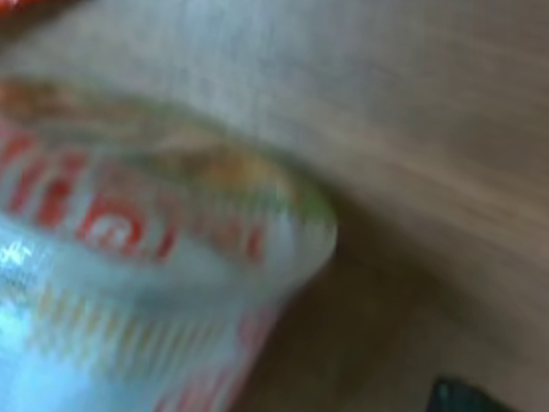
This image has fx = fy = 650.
- How far does the cup located at [90, 289] lie from the point of view of this shot in millimeters? Return JSON.
- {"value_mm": 92}
- Measure the point at [361, 407] to the point at [345, 198], straight line. Use millimeters. Return JSON.
- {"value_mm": 50}
- Okay, the point at [502, 32] versus the point at [225, 42]: which one's closer to the camera? Return JSON.
- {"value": "point at [502, 32]"}
- i need the depth for the point at [345, 198]
Use millimeters. Return JSON.
- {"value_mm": 160}
- what depth is the point at [134, 275] at
Use millimeters. Return JSON.
- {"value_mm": 94}
- How far into the scene is the point at [384, 144], counting from the camera in millimeters? Return JSON.
- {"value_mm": 155}
- What's the as-the-crow-flies distance from the point at [502, 32] to the cup located at [90, 289] in millimeters? Return JSON.
- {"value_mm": 101}
- I want to know how far the point at [458, 311] is from the camera. Use millimeters. Return JSON.
- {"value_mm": 151}
